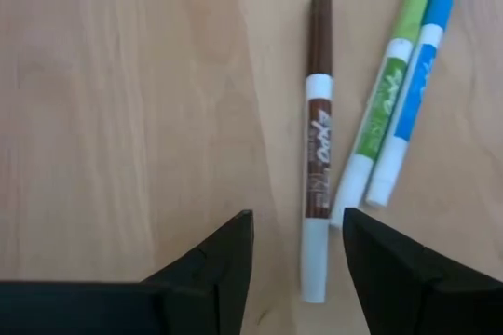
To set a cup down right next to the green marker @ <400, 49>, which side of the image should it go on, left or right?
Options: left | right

right

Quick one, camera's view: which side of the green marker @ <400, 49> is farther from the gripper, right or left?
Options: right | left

right

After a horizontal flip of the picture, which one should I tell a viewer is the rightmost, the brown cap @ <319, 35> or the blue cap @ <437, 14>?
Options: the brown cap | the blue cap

the brown cap

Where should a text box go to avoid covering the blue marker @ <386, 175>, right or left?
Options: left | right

left

